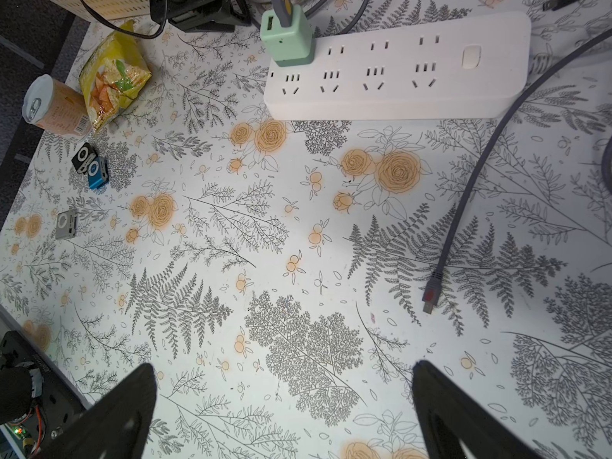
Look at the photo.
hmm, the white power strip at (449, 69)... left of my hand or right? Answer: Right
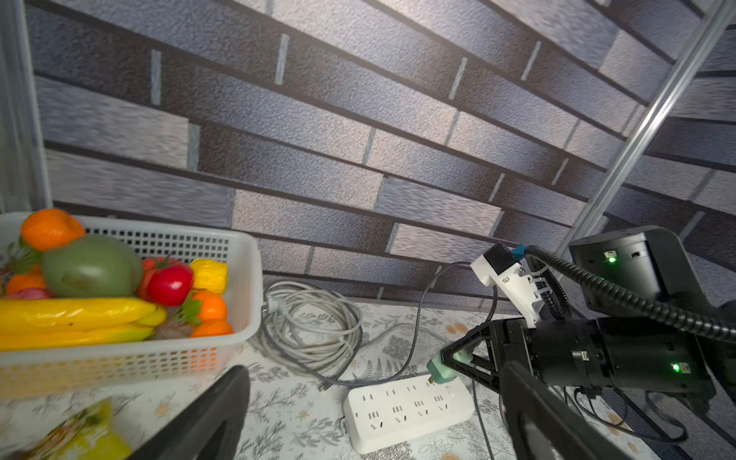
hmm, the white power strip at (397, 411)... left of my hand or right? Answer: Right
